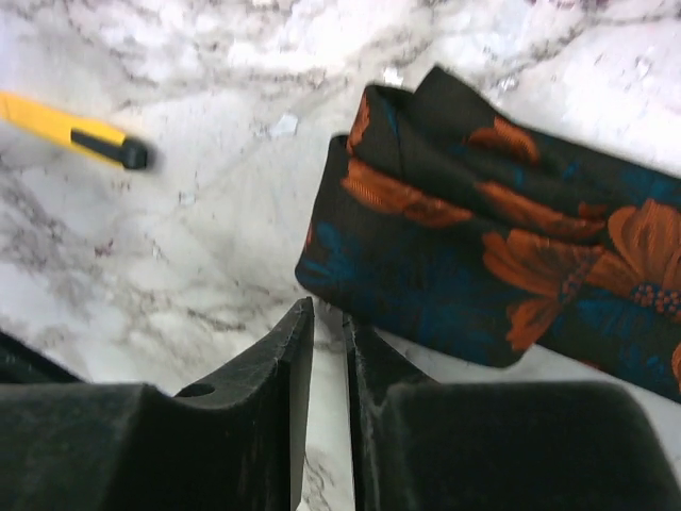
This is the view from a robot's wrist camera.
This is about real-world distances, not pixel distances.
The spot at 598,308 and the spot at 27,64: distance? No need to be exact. 26 centimeters.
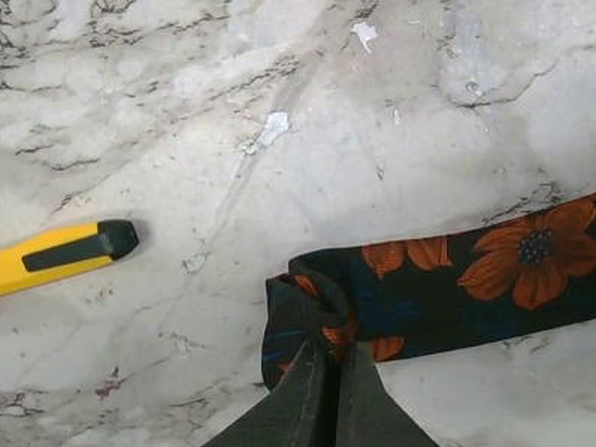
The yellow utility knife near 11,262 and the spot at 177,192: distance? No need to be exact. 6 centimeters.
